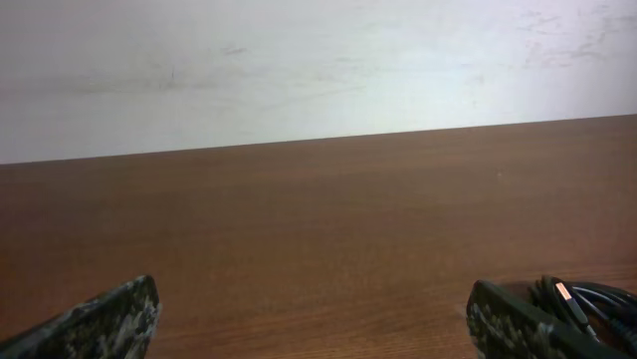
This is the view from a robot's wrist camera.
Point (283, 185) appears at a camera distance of 47.9 centimeters.
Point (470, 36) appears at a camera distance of 57.3 centimeters.
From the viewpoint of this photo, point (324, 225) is 39.4 centimeters away.
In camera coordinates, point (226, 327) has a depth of 27.8 centimeters.
